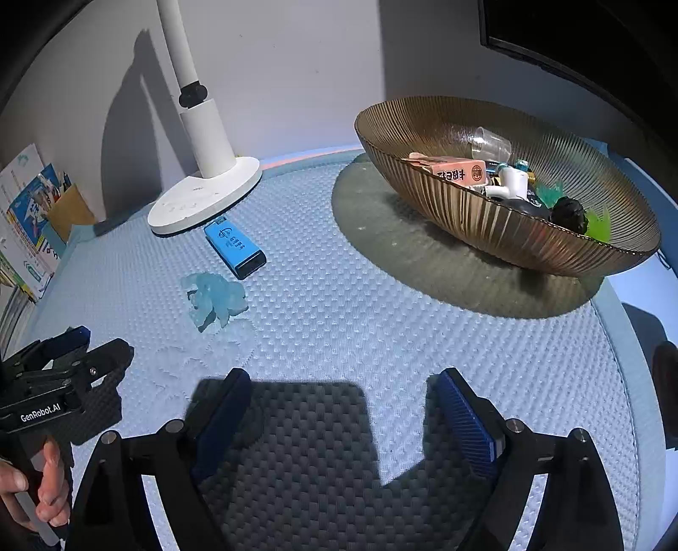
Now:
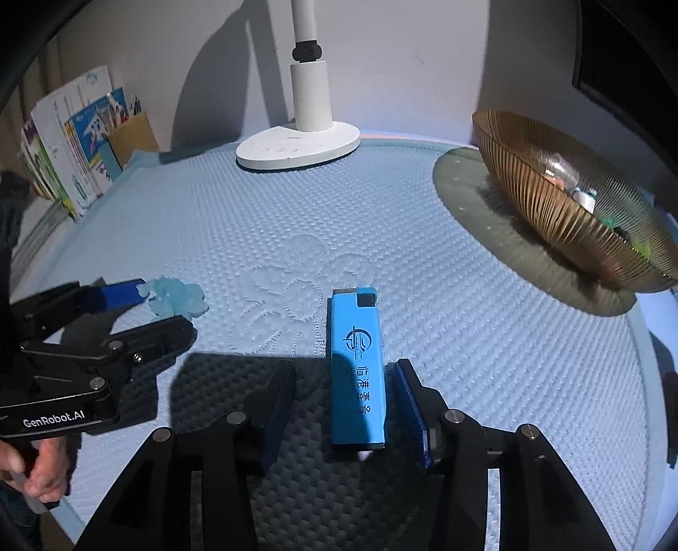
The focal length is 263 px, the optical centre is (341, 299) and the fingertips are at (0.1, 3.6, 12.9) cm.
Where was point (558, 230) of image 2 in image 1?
[469, 233]
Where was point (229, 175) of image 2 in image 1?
[147, 241]
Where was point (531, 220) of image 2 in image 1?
[440, 224]
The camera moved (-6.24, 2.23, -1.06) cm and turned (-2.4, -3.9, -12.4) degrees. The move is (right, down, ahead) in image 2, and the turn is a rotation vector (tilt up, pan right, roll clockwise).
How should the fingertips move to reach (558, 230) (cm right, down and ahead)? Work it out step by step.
Match in image 1: (469, 233)
Lens distortion: too large to triangulate
Estimated depth ~ 12.7 cm
Right of the camera ~ 14.6 cm
Down from the camera ~ -4.6 cm
Offset = (right, down, depth) - fingertips = (14.6, -4.6, 12.7) - (0.1, 3.6, 12.9) = (14.5, -8.2, -0.2) cm
Would the fingertips close on that exact spot? no
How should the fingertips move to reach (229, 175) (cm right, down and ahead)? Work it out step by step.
Match in image 1: (147, 241)
Lens distortion: too large to triangulate
Estimated depth ~ 25.7 cm
Right of the camera ~ -12.7 cm
Down from the camera ~ -14.2 cm
Offset = (right, down, depth) - fingertips = (-12.7, -14.2, 25.7) - (0.1, 3.6, 12.9) = (-12.8, -17.8, 12.8) cm
Would the fingertips close on that exact spot? no
